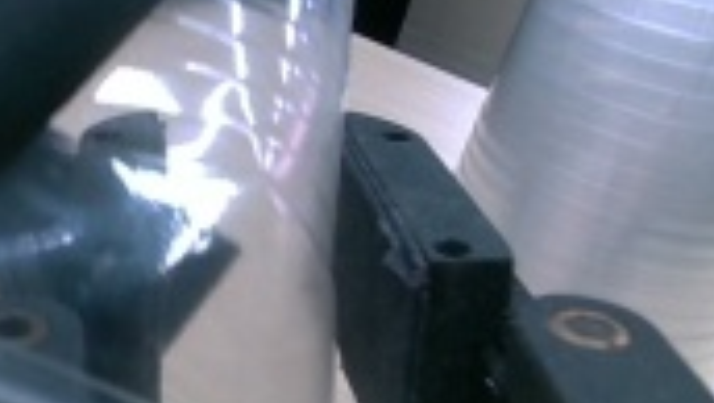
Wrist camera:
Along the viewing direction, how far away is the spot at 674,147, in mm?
Approximately 170 millimetres.
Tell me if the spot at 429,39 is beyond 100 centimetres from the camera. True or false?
true
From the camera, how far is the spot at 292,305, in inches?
3.4 inches.
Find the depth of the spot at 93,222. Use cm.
The camera is 7.7 centimetres from the spot at 93,222.
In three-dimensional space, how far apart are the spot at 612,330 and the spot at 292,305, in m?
~0.027 metres
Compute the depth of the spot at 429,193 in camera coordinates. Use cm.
8.8 centimetres or so.
